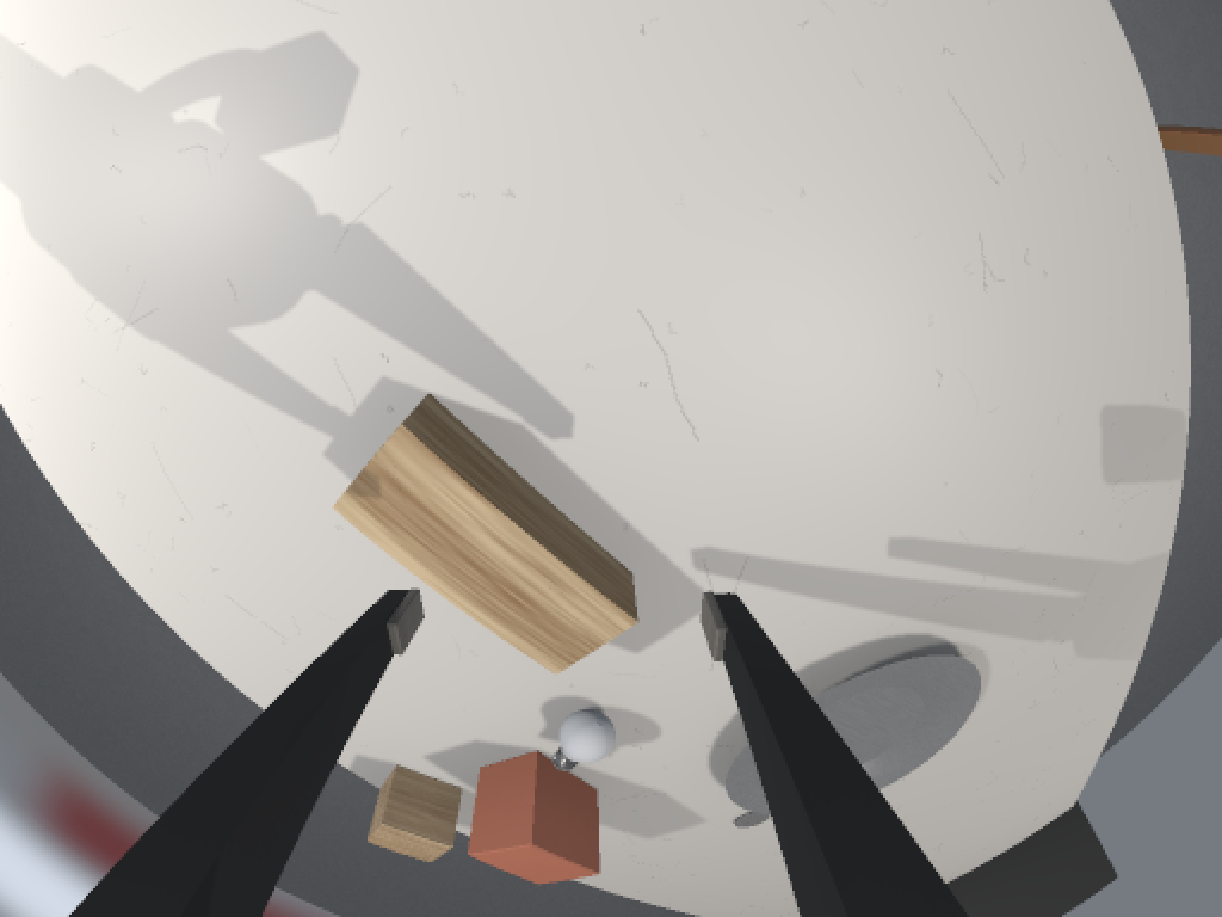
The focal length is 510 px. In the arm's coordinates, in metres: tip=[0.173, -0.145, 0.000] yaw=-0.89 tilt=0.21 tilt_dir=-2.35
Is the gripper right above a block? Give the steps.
Block: at (490, 540)
Where the gripper would land: (569, 470)
Offset right in the image ~ -0.023 m
Offset up in the image ~ -0.009 m
Image right, in the arm's axes = (cos(yaw), sin(yaw)) = (cos(-0.89), sin(-0.89)) = (0.629, -0.777)
Image up, in the arm's axes = (-sin(yaw), cos(yaw)) = (0.777, 0.629)
Move = offset right * image right + offset up * image up = -0.023 * (0.629, -0.777) + (-0.009) * (0.777, 0.629) = (-0.021, 0.012) m
New position = tip + move = (0.173, -0.145) + (-0.021, 0.012) = (0.152, -0.133) m
Distance to move = sqrt((-0.021)**2 + 0.012**2) = 0.024 m
Lined up (within 0.02 m)? 0.024 >= 0.02, so no
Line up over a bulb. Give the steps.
Bulb: at (583, 739)
Where the gripper would land: (569, 470)
Offset right in the image ~ 0.000 m
Offset up in the image ~ -0.119 m
Image right, in the arm's axes = (cos(yaw), sin(yaw)) = (cos(-0.89), sin(-0.89)) = (0.629, -0.777)
Image up, in the arm's axes = (-sin(yaw), cos(yaw)) = (0.777, 0.629)
Move = offset right * image right + offset up * image up = 0.000 * (0.629, -0.777) + (-0.119) * (0.777, 0.629) = (-0.092, -0.075) m
New position = tip + move = (0.173, -0.145) + (-0.092, -0.075) = (0.081, -0.220) m
Distance to move = sqrt((-0.092)**2 + (-0.075)**2) = 0.119 m
Lined up already (within 0.02 m)? 0.119 >= 0.02, so no
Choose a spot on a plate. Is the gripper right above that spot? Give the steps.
Plate: at (884, 719)
Where the gripper would land: (569, 470)
Offset right in the image ~ 0.167 m
Offset up in the image ~ -0.161 m
Image right, in the arm's axes = (cos(yaw), sin(yaw)) = (cos(-0.89), sin(-0.89)) = (0.629, -0.777)
Image up, in the arm's axes = (-sin(yaw), cos(yaw)) = (0.777, 0.629)
Move = offset right * image right + offset up * image up = 0.167 * (0.629, -0.777) + (-0.161) * (0.777, 0.629) = (-0.020, -0.231) m
New position = tip + move = (0.173, -0.145) + (-0.020, -0.231) = (0.153, -0.376) m
Distance to move = sqrt((-0.020)**2 + (-0.231)**2) = 0.232 m
Lined up (within 0.02 m)? 0.232 >= 0.02, so no
